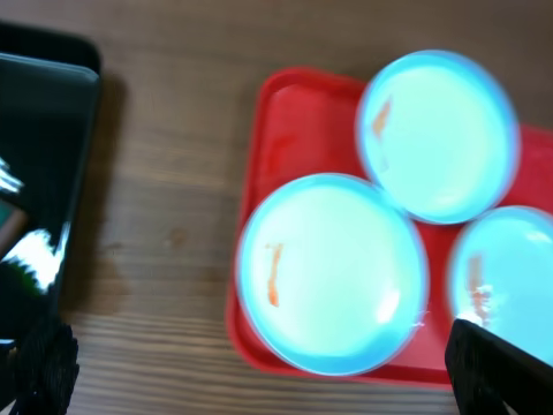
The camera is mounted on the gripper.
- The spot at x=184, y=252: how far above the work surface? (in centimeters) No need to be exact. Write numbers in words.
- zero centimetres
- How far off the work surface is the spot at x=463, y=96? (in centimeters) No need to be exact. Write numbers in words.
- three centimetres
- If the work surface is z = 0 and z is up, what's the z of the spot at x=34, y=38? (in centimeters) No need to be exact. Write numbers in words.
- three centimetres
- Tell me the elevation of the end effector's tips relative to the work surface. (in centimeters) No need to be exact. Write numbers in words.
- twenty-five centimetres
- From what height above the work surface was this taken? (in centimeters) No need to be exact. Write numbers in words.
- thirty-five centimetres
